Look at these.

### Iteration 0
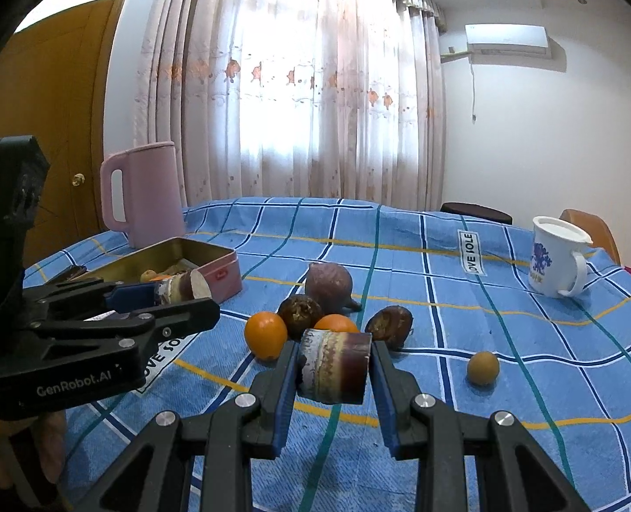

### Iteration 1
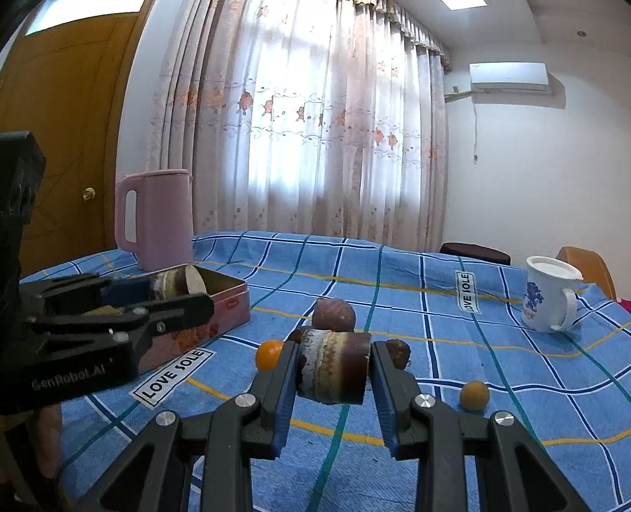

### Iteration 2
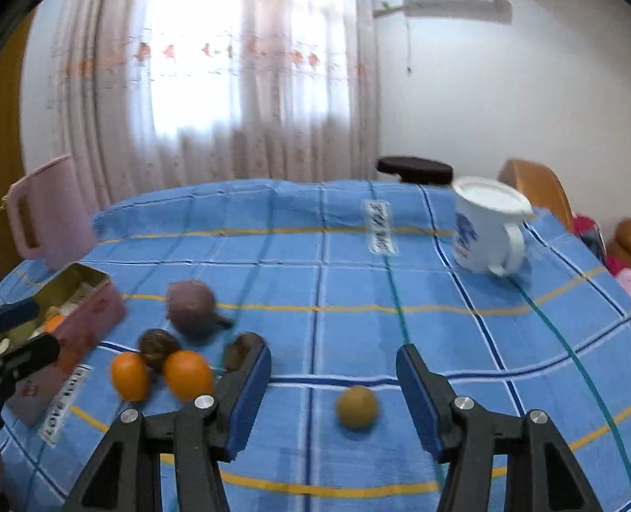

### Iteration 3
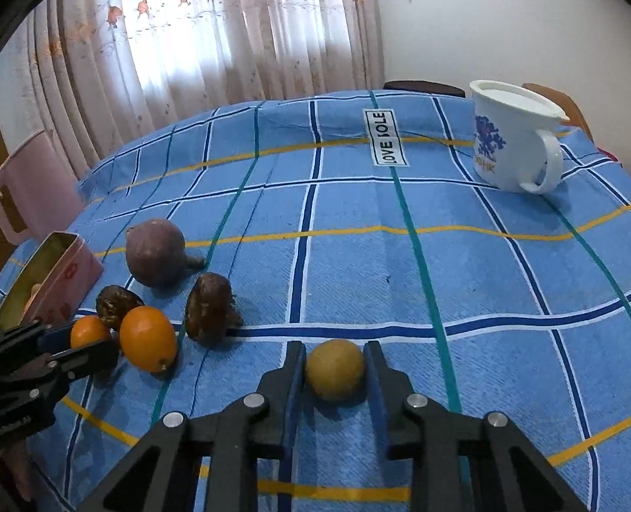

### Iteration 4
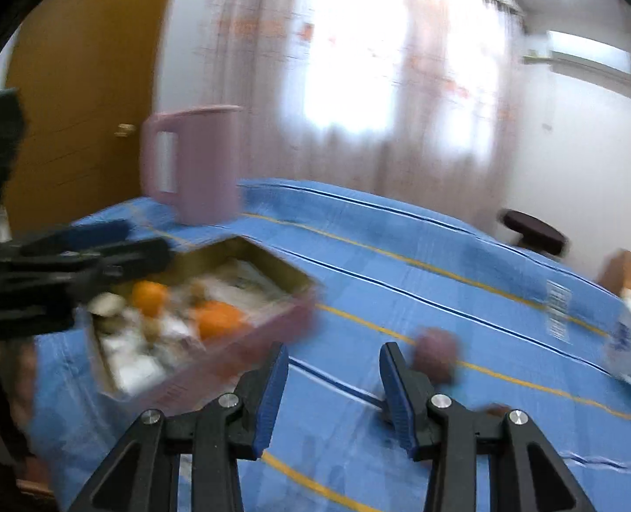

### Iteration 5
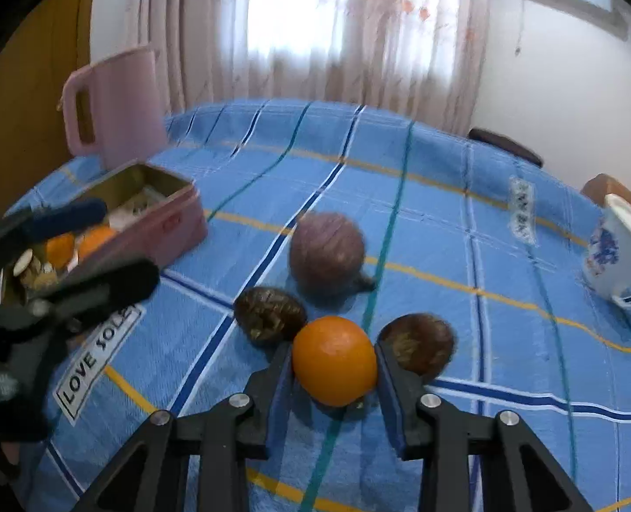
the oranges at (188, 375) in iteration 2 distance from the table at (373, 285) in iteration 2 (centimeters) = 20
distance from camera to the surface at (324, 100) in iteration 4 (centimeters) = 108
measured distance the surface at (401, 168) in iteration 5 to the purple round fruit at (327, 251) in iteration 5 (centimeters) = 21
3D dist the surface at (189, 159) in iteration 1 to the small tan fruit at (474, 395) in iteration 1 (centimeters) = 123
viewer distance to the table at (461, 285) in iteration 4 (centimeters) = 33
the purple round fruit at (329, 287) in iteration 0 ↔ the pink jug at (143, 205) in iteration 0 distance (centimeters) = 45
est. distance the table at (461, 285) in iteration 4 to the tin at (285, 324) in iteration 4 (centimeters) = 25
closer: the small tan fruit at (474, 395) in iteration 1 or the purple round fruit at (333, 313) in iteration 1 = small tan fruit
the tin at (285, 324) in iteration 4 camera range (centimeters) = 21
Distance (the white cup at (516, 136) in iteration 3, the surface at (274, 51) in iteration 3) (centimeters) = 150
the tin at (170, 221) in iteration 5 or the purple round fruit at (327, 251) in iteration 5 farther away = tin
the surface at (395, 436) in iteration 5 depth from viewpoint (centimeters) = 6
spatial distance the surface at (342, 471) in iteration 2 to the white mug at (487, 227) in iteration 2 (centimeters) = 27
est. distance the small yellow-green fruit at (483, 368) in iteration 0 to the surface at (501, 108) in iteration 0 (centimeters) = 261
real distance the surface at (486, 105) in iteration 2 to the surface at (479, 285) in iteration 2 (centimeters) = 226
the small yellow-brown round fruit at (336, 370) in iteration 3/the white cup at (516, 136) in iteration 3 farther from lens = white cup
